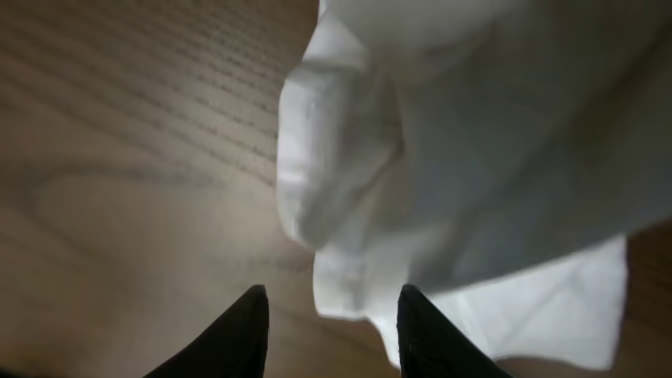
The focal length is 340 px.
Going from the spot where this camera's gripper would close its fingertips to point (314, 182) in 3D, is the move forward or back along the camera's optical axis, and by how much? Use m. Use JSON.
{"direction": "forward", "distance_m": 0.037}

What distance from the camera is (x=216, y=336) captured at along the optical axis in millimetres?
64

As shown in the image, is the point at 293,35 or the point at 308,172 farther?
the point at 308,172

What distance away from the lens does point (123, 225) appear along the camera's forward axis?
0.154m

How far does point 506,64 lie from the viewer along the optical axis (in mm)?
110

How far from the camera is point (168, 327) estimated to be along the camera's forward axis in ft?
0.610

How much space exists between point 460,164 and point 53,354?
257 millimetres

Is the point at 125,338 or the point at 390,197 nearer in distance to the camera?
the point at 390,197

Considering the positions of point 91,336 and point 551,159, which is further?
point 91,336

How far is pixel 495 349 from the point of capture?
0.174 metres

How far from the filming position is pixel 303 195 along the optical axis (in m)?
0.135

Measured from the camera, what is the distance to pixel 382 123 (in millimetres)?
121

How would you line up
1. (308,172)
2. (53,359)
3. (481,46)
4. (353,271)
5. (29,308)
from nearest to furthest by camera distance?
(481,46), (308,172), (353,271), (29,308), (53,359)

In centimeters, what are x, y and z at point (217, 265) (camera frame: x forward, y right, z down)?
(16.1, -5.4, 3.7)

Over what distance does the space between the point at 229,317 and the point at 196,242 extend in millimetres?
92

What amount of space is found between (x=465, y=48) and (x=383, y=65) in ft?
0.086

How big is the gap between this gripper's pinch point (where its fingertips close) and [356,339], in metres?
0.098

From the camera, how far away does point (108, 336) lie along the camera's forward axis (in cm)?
19.4

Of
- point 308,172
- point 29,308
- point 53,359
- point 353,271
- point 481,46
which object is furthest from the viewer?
point 53,359

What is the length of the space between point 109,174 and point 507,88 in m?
0.156

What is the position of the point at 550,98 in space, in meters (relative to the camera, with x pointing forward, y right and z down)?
(0.112, 0.072, -0.030)

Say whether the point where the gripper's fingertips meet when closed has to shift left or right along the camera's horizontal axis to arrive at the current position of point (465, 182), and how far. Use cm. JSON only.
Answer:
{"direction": "right", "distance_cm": 4.9}

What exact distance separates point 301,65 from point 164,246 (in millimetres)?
106

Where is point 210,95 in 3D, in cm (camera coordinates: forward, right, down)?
(12.2, -4.4, -3.3)

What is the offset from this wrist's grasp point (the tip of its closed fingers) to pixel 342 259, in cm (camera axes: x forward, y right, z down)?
(5.5, 0.5, -0.3)

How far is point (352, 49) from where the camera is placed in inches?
4.35

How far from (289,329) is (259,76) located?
5.09 inches
